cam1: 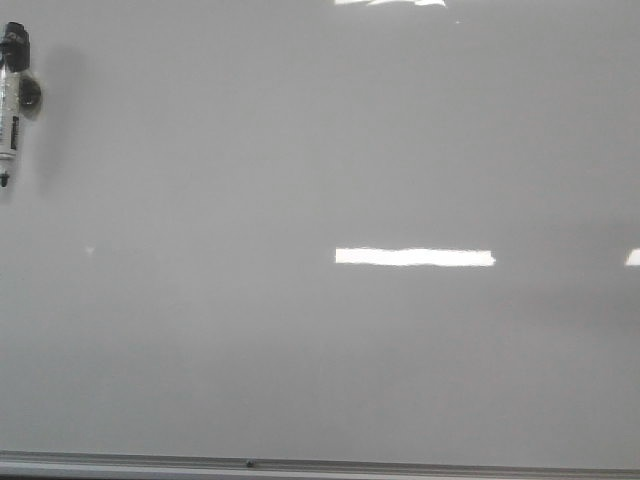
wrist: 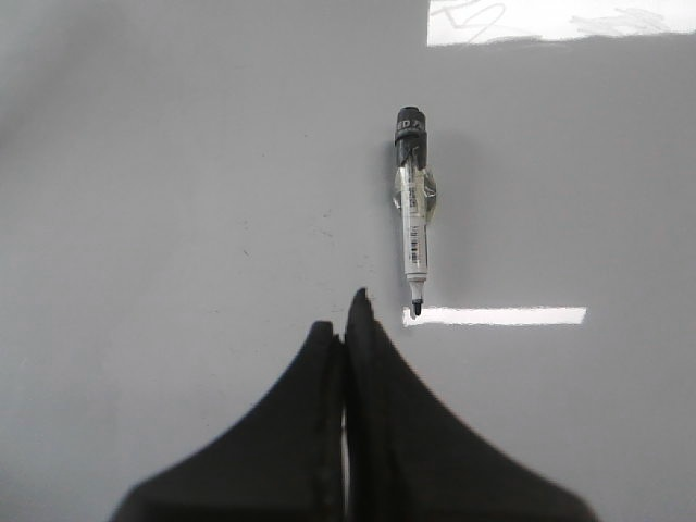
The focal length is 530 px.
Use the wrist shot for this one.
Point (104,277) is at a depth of 36.4 cm.
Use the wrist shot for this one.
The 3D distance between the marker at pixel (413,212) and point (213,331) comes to 15.2 cm.
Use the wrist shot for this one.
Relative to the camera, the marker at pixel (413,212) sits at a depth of 34.4 cm.
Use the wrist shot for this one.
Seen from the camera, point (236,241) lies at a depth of 36.6 cm.
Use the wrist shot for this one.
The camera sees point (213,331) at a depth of 35.3 cm.
